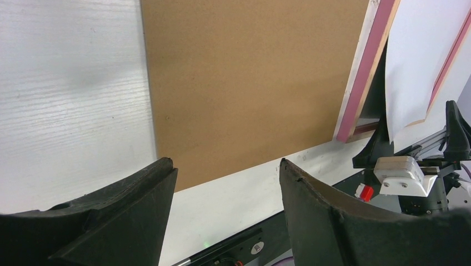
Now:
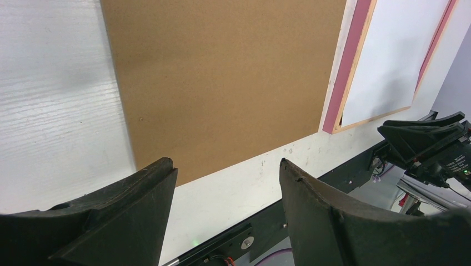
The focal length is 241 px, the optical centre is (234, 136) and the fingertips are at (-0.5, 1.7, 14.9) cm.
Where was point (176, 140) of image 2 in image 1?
[198, 140]
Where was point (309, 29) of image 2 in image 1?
[329, 39]
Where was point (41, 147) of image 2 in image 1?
[75, 139]
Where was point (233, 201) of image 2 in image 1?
[245, 205]
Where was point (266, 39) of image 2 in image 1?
[288, 47]
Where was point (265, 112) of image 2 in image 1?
[282, 117]
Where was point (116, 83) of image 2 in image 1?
[148, 82]
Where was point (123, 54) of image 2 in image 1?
[157, 55]
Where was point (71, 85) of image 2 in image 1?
[108, 82]
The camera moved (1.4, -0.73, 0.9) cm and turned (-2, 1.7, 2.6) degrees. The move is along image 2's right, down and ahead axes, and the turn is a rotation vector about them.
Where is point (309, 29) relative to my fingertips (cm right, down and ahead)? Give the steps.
In image 1: (329, 39)
Lens distortion: small
Without the rotation = (329, 39) rotated by (2, -1.7, -2.6) degrees = (318, 26)
Shift in x = 318 - 309 = 9 px, too small to triangulate
Estimated depth ~ 30.7 cm
Right of the camera ~ 9.7 cm
Down from the camera ~ -13.8 cm
From the fingertips = (right, down, depth) - fingertips = (9.7, -13.8, 30.7) - (-0.5, 1.7, 14.9) = (10.2, -15.5, 15.8) cm
Between the fingers? no
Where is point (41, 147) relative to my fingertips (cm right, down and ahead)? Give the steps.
In image 1: (75, 139)
Lens distortion: small
Without the rotation = (75, 139) rotated by (2, -1.7, -2.6) degrees = (65, 138)
Shift in x = 65 - 41 = 24 px
Pixels from centre = 65 - 234 = -169 px
Depth = (focal length * move right - pixels from centre * move ahead) / shift = (241 * 1.4 - (-169) * 0.9) / 24 = (337.4 - (-152.1)) / 24 = 489.5 / 24 = 20.4 cm
Right of the camera ~ -16.6 cm
Down from the camera ~ 1.0 cm
From the fingertips = (right, down, depth) - fingertips = (-16.6, 1.0, 20.4) - (-0.5, 1.7, 14.9) = (-16.1, -0.7, 5.5) cm
Between the fingers? no
